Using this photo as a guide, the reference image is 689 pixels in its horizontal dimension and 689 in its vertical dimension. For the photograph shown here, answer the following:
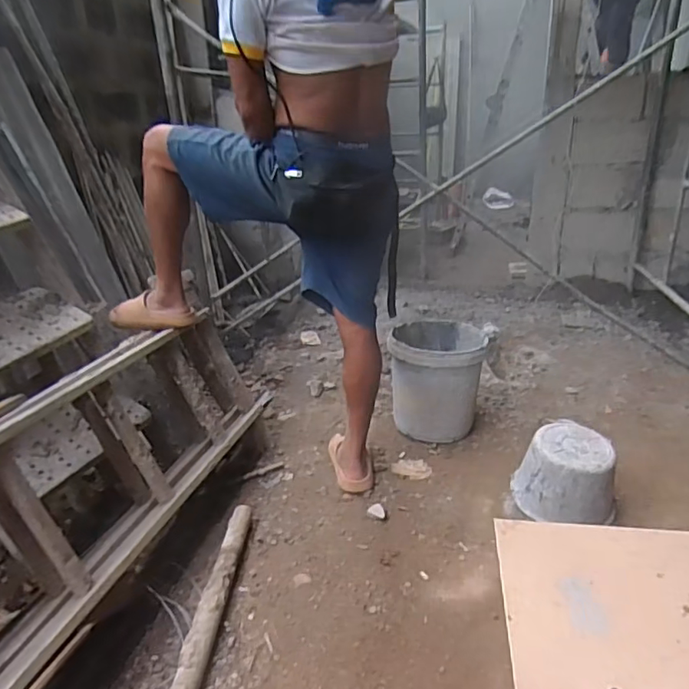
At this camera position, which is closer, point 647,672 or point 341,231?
point 647,672

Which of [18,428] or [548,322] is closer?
[18,428]

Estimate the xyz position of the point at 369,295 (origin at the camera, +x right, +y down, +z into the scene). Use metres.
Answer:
(0.064, -0.127, 1.385)

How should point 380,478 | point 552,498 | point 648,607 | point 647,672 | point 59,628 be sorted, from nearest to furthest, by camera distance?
point 647,672 → point 648,607 → point 59,628 → point 552,498 → point 380,478

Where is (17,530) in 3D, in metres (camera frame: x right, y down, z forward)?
(-0.599, 0.340, 0.986)

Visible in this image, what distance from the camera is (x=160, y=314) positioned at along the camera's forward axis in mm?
1443

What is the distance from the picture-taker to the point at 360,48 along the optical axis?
3.531 feet

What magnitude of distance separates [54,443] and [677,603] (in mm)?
1303

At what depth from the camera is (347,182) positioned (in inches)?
48.00

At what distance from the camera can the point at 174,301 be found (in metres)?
1.43

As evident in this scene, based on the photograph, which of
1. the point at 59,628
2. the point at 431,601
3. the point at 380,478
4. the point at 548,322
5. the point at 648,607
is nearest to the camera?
the point at 648,607

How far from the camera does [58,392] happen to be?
3.574 feet

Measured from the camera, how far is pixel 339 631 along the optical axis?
1.08 metres

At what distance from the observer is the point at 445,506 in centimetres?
139.2

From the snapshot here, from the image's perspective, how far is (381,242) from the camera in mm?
1317

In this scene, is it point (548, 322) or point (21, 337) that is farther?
point (548, 322)

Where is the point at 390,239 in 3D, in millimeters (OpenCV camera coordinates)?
(112, -258, 1325)

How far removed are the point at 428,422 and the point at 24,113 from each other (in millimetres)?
1823

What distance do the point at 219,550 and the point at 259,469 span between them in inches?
13.50

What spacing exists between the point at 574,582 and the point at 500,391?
1163mm

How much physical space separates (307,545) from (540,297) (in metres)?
1.99

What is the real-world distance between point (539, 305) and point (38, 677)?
2479mm

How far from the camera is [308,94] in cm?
111.4
